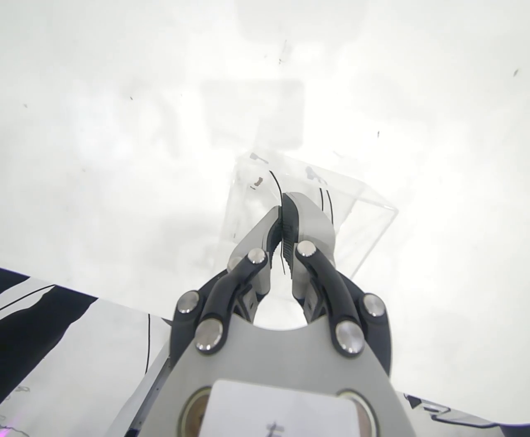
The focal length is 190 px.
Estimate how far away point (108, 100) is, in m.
0.123
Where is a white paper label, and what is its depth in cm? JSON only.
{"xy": [240, 409], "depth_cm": 4.5}
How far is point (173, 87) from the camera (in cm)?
11.8
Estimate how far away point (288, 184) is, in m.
0.142
